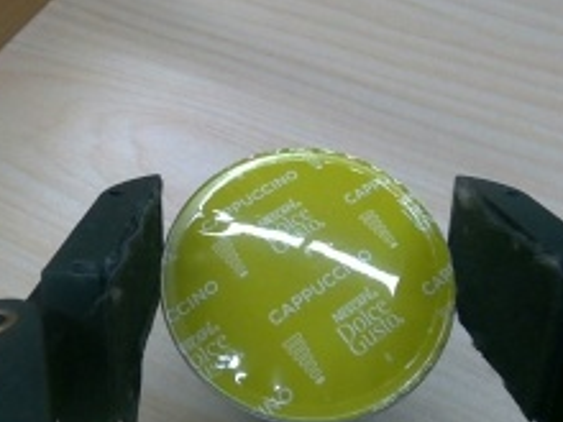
How far is point (221, 16) from me, looking through this camera (millimetres)? Roughly is fine. Don't use digits.
two hundred seven millimetres
What is the depth value of point (244, 392) (millimetres)? Roughly is fine. Don't use digits.
eighty millimetres
Give the 3D distance separating point (126, 413) and point (349, 303). Answer in millimetres. Roughly is fine. Don't use digits.
thirty-five millimetres
I'd like the distance from the camera to point (349, 303). Answer in millimetres. Roughly is fine. Don't use digits.
eighty-four millimetres
How far into the scene is point (11, 200), counting from the camera (millimetres)? Roughly is fine. Don't use digits.
one hundred sixty-one millimetres
Quick one: depth of point (126, 413) (millimetres)? Roughly is fine. Don't use digits.
seventy-seven millimetres
Relative to the camera, is point (108, 144) farther off than point (267, 303)? Reply YES or NO.
YES
Distance between point (221, 16) and point (108, 144) please
Answer in millimetres. Roughly is fine. Don't use digits.
seventy millimetres
